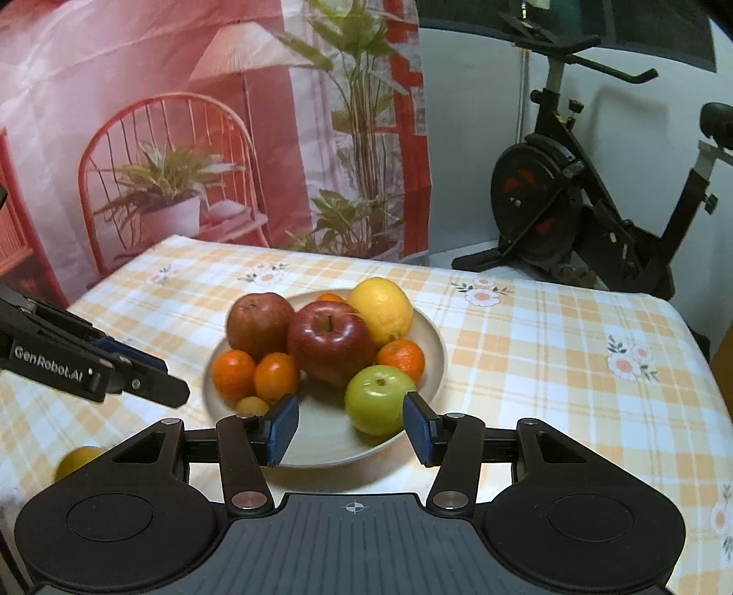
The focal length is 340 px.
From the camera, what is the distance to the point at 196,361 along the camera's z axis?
12.47 inches

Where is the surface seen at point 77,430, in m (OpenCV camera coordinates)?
(-0.273, 0.110, 0.245)

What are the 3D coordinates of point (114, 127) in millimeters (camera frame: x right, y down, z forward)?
(-483, -393, 484)

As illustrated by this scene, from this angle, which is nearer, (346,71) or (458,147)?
(346,71)

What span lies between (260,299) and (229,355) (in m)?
0.06

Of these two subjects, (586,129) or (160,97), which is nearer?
(160,97)

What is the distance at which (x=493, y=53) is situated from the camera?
1.01 m

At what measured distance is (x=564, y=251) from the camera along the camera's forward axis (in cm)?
102.1

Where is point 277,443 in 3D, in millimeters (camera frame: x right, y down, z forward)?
(-23, 38, 100)

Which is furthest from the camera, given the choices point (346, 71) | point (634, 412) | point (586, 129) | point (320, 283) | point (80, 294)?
point (586, 129)

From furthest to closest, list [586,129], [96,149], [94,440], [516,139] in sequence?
[516,139]
[586,129]
[96,149]
[94,440]

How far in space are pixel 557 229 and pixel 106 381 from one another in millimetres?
1264

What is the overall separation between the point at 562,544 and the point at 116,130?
2.643 feet

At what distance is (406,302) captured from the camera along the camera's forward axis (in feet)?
0.90

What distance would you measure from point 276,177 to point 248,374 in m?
0.63

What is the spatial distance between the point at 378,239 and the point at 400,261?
0.12m

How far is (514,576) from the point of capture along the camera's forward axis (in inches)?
1.44

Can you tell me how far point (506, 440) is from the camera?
8.5 centimetres

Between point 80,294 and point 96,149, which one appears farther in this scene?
point 80,294

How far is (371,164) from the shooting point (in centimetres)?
83.7

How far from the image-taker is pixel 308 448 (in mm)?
223

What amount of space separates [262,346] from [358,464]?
118mm

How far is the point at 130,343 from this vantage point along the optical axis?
35.0cm
